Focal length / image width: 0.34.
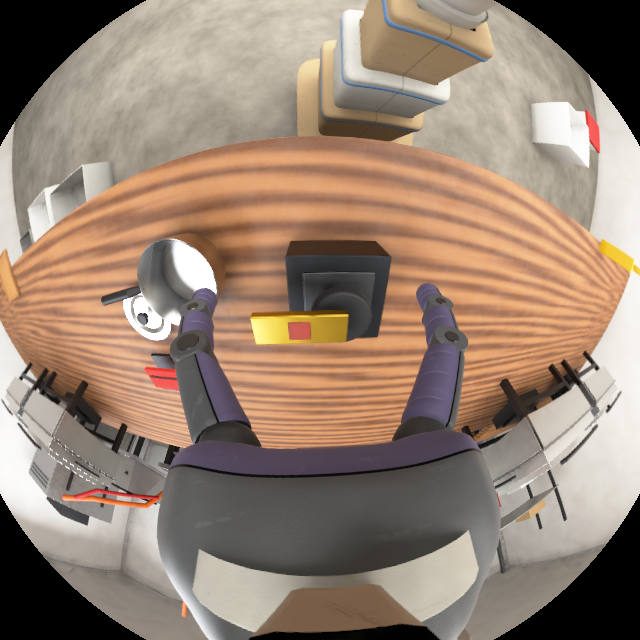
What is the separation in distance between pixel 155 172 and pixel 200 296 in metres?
0.389

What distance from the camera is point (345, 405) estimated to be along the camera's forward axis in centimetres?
69.4

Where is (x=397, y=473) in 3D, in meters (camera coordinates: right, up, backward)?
(0.015, -0.029, -0.033)

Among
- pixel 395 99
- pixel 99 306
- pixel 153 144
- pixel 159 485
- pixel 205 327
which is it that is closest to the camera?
pixel 205 327

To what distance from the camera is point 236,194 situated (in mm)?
320

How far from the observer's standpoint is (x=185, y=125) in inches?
26.87

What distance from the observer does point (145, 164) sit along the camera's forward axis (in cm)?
76.0

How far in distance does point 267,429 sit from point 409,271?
2.500 ft

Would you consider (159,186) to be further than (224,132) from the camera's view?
No

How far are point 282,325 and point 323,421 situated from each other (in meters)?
0.599

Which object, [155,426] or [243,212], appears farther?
[155,426]

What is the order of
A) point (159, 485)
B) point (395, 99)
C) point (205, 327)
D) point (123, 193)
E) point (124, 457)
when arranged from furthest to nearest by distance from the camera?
1. point (159, 485)
2. point (124, 457)
3. point (395, 99)
4. point (123, 193)
5. point (205, 327)

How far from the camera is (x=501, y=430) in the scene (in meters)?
1.393

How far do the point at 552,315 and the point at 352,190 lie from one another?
0.917m

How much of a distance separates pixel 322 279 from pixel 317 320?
0.072 m

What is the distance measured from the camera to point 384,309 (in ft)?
1.559

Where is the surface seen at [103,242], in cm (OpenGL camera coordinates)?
(-52.5, 18.8, -32.1)

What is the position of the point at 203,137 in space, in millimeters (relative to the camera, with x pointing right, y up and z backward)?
(-611, 957, -751)

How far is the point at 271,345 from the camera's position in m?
0.522

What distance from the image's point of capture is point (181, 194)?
0.304 m

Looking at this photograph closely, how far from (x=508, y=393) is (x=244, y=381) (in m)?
1.055

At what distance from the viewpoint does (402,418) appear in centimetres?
6.5
